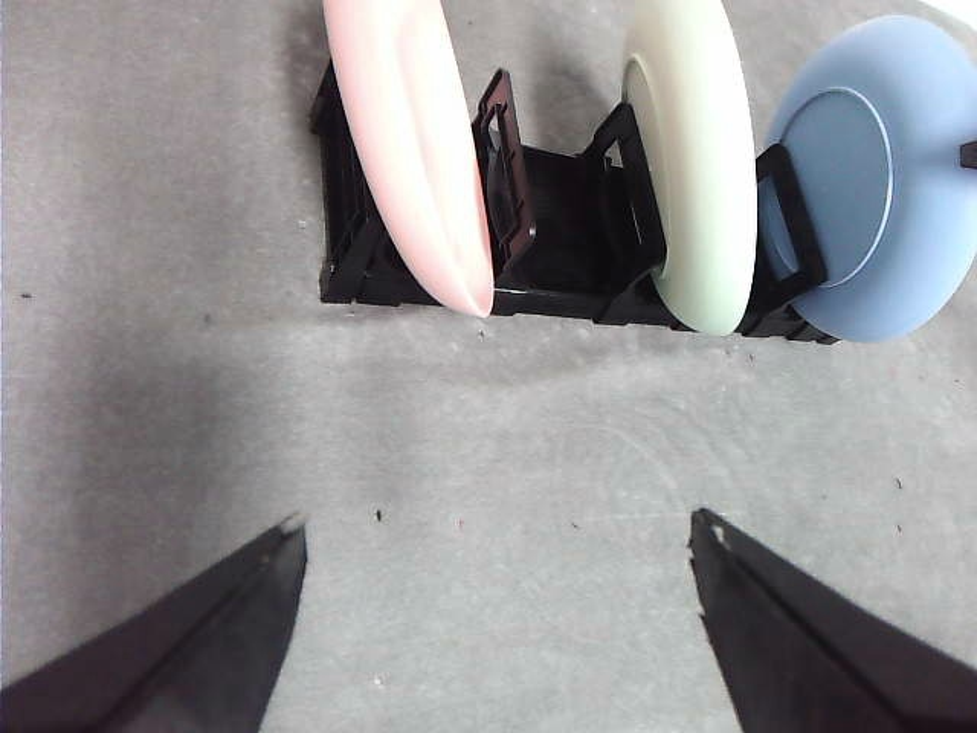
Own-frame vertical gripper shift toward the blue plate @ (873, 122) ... up
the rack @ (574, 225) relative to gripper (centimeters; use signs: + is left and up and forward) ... (-5, 0, 34)
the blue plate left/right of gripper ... right
